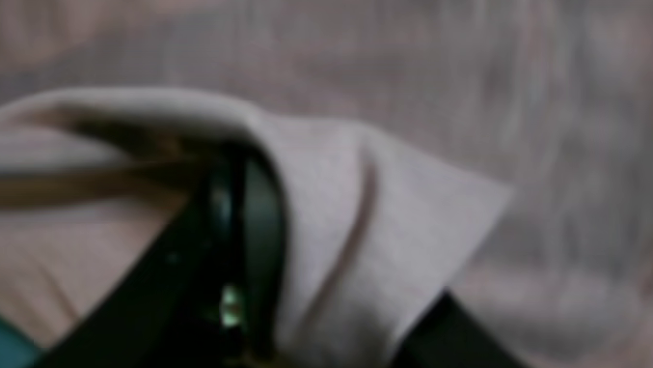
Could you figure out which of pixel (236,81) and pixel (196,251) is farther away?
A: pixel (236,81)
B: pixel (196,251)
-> A
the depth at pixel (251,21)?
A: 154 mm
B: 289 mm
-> A
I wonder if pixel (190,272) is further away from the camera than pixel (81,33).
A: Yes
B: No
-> B
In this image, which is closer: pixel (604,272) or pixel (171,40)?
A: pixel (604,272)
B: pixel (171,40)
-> A
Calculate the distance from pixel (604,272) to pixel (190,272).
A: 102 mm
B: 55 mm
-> A
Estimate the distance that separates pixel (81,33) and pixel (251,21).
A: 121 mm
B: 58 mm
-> B
